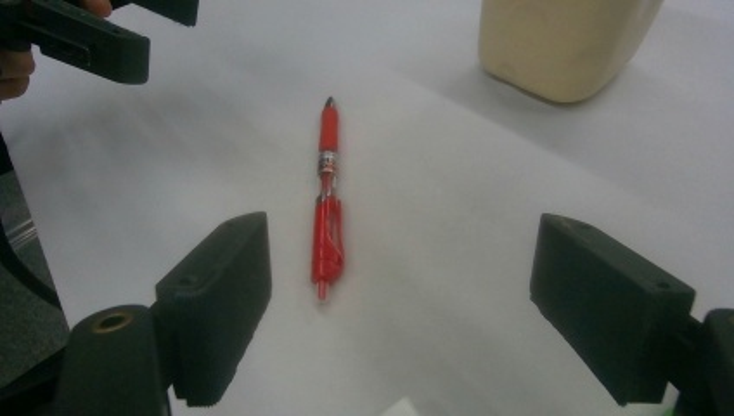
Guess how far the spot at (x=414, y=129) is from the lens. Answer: 24.4 cm
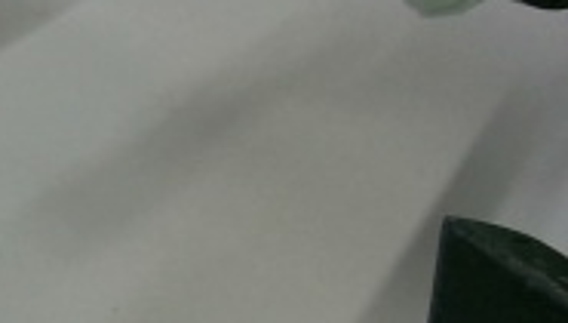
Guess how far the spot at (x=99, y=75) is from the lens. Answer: 26.6 cm
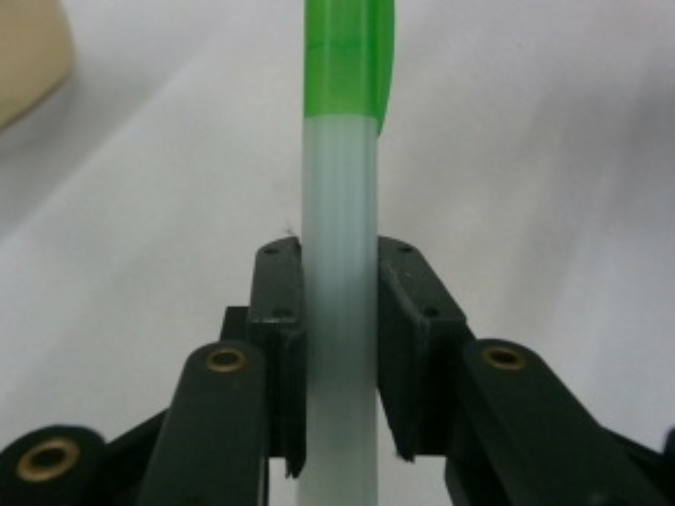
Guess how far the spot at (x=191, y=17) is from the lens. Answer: 24.8 cm
